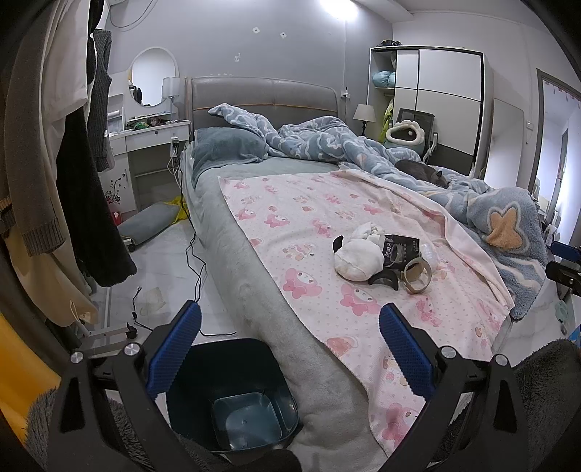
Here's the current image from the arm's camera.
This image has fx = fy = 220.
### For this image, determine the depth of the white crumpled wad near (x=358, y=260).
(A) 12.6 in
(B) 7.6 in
(A)

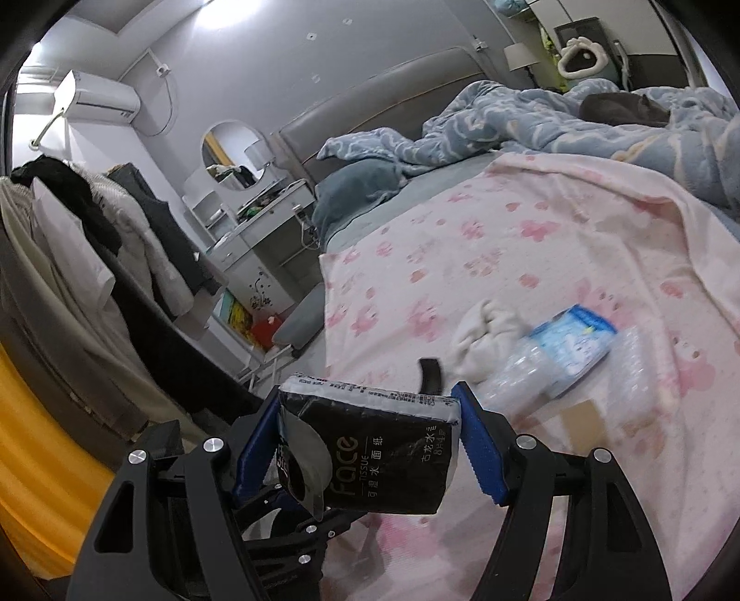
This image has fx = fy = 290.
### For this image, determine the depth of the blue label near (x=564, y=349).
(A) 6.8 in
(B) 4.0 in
(A)

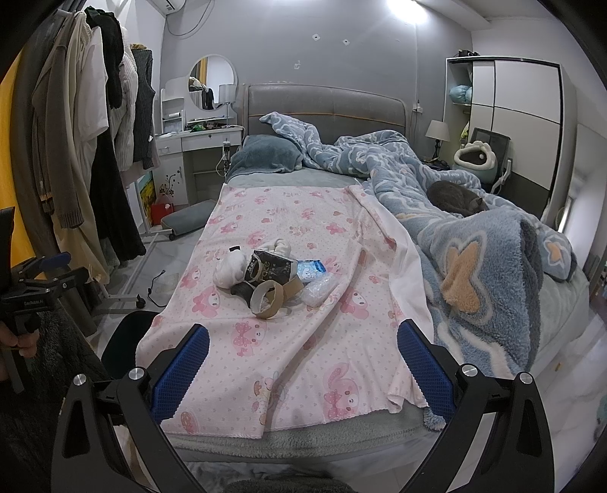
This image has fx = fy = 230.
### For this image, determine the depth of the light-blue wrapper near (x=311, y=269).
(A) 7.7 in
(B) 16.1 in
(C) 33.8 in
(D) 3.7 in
(B)

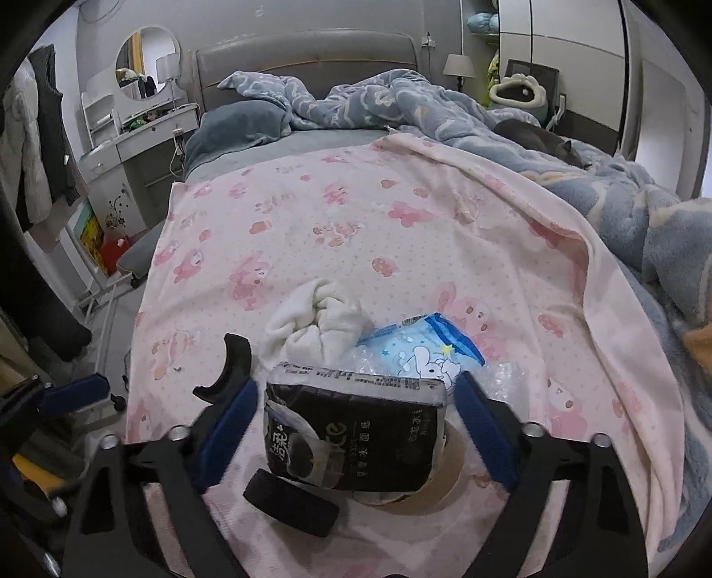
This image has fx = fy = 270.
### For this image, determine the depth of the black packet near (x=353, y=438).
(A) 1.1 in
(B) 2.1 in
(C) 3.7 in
(C)

